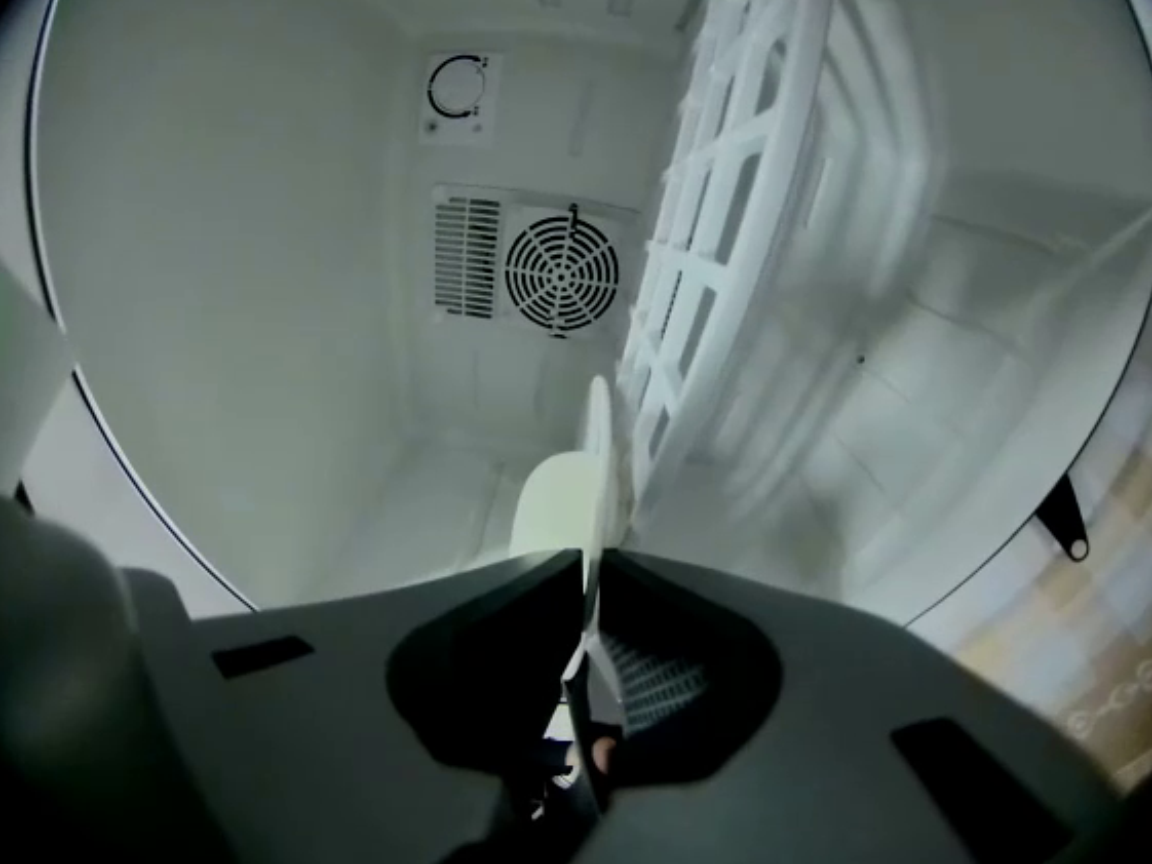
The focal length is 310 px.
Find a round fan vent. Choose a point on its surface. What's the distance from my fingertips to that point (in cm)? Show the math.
Where the fingertips would meet: pixel (568, 545), depth: about 10.7 cm
Round fan vent: pixel (559, 273), depth: about 20.2 cm
Forward = object depth - fingertip depth = 20.2 - 10.7 = 9.5 cm
Right of the fingertips: about -1.2 cm
Down from the fingertips: about -13.8 cm
Distance = sqrt(forward^2 + right^2 + down^2) = sqrt(9.5^2 + (-1.2)^2 + (-13.8)^2) = 16.8 cm
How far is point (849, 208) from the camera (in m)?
0.177
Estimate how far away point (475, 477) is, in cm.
26.1
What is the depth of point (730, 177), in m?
0.065
